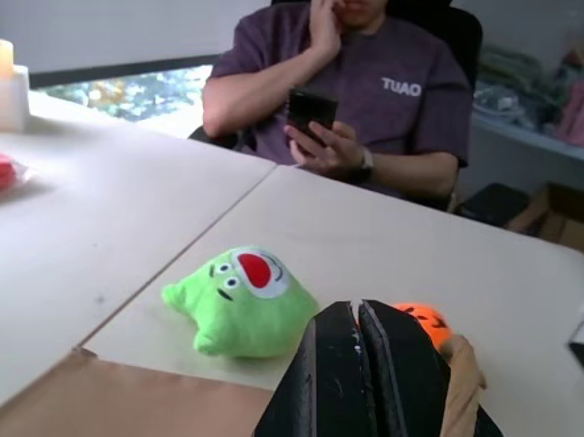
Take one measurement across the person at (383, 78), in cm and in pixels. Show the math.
Real span ~ 51.1 cm
Edge pixels: (234, 36), (471, 103)
Apparent span = sqrt((471 - 234)**2 + (103 - 36)**2) = 246 px
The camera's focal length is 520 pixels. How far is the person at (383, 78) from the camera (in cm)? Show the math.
Distance = focal length * real span / apparent span = 520 * 51.1 / 246 = 108.0 cm
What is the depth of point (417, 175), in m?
1.016
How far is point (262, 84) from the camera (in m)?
1.000
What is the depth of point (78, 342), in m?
0.332
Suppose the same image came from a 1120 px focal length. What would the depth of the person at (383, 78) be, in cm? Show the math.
Distance = focal length * real span / apparent span = 1120 * 51.1 / 246 = 232.7 cm
